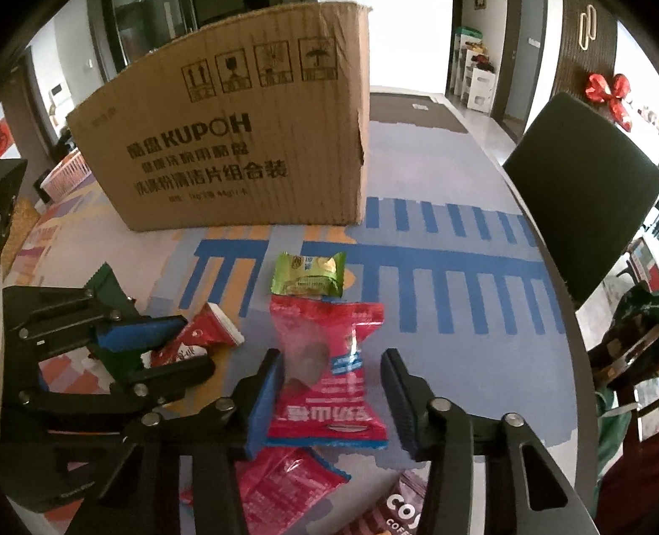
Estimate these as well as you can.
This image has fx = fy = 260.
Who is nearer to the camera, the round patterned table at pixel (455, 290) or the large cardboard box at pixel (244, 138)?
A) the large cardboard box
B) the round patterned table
A)
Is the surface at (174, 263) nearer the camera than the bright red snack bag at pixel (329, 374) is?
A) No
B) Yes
A)
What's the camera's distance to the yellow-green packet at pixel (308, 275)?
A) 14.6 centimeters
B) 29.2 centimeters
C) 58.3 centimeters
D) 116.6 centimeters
A)
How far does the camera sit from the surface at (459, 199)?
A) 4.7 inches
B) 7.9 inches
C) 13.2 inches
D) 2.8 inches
B)
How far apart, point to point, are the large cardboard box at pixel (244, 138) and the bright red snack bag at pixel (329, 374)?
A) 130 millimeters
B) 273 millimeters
A)
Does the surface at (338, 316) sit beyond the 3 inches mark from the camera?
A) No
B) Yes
B)
